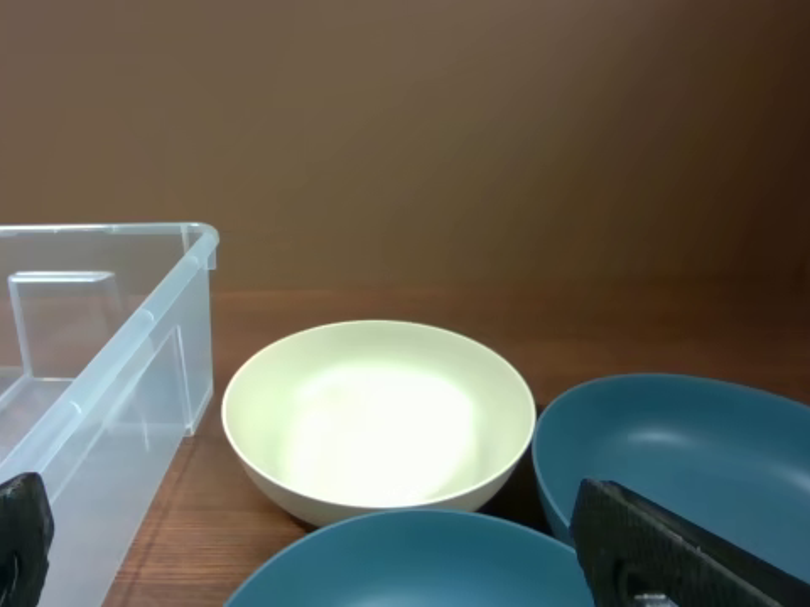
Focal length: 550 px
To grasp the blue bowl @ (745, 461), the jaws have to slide right.
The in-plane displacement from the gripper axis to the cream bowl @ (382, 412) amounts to 4.1 centimetres to the right and 18.2 centimetres down.
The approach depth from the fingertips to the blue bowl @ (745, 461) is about 20.3 centimetres.
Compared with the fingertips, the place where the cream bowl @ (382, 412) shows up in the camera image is higher.
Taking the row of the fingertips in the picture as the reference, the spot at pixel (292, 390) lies above it.
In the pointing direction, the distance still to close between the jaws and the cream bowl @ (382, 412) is 27.7 centimetres.
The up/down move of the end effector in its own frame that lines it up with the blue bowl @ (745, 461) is 16.6 centimetres down.
